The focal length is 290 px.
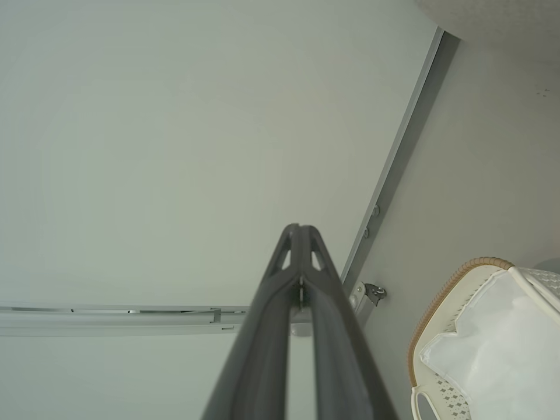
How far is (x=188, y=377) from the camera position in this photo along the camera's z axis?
0.740 meters

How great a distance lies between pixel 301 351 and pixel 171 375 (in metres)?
0.358

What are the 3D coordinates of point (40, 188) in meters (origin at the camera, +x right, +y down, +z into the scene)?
(-0.546, -0.049, 0.659)

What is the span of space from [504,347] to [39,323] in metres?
1.074

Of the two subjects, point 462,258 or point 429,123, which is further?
point 429,123

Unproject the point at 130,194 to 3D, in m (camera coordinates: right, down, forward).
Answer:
(-0.359, -0.037, 0.702)

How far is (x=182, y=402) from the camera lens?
74.8 cm

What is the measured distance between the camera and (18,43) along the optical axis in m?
0.509

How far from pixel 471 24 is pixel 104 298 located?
1.047 m

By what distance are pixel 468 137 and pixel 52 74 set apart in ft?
2.752

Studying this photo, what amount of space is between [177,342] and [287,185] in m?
0.531

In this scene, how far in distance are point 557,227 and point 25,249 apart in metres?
1.127

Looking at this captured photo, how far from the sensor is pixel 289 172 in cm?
73.0

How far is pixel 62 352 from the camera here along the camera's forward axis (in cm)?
72.9

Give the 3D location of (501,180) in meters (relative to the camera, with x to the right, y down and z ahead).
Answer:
(0.405, -0.054, 0.500)

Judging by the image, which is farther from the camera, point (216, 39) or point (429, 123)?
point (429, 123)

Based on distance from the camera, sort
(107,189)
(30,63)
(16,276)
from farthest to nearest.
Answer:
(16,276) → (107,189) → (30,63)

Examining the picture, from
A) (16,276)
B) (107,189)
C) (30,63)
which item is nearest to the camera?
(30,63)

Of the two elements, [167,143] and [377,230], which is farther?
[377,230]

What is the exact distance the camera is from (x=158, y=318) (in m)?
0.868

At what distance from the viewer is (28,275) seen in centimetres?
78.7

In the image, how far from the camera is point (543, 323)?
0.367m

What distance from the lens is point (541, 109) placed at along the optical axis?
44.0 centimetres
